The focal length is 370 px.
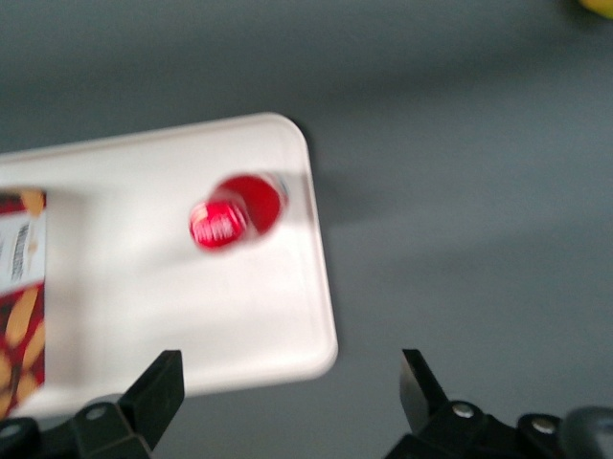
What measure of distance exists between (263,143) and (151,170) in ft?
0.375

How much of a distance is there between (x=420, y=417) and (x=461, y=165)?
1.011 ft

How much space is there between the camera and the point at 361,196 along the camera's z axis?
370 mm

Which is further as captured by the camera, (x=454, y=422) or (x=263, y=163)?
(x=263, y=163)

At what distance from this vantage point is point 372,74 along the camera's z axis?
1.177 feet

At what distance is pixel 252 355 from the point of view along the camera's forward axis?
387 mm

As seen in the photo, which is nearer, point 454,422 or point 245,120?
point 454,422

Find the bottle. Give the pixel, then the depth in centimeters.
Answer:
[235,212], 22.6 centimeters

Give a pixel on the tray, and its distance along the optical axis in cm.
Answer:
(192, 316), 38.2 cm

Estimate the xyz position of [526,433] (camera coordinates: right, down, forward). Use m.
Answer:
(0.051, 0.048, 0.087)

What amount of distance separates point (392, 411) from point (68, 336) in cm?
35.4

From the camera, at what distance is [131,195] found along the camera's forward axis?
1.200 feet

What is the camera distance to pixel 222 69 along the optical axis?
1.168 ft

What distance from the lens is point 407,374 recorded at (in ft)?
0.406

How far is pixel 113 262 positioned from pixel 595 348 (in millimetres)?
519

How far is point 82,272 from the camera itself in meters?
0.374

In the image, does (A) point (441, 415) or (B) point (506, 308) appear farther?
(B) point (506, 308)

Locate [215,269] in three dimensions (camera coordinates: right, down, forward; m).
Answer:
(-0.097, 0.040, 0.376)

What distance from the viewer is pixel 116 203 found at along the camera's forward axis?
1.202 ft
